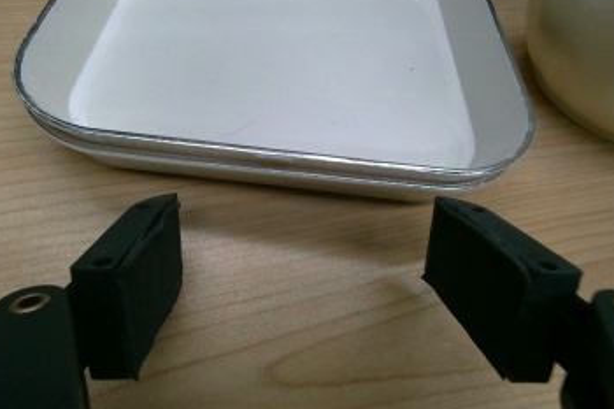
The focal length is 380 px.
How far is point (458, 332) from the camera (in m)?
0.103
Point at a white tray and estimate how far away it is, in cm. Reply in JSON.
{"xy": [334, 88], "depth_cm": 13.9}
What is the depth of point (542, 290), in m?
0.061
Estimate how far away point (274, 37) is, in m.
0.151
